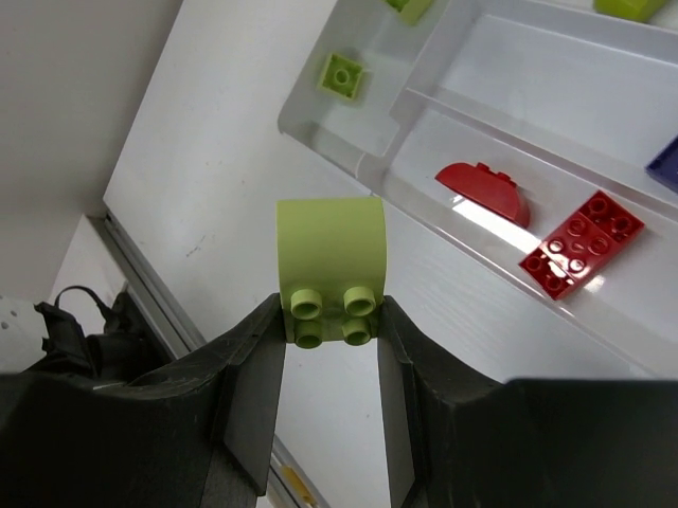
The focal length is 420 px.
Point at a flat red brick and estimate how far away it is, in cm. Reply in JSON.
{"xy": [581, 257], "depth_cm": 24.0}
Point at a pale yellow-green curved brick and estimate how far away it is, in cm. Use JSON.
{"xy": [331, 254], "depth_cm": 12.0}
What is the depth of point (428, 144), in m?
0.329
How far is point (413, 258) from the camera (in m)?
0.328
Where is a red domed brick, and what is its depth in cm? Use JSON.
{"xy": [482, 192], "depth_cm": 26.9}
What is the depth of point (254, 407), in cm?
9.5
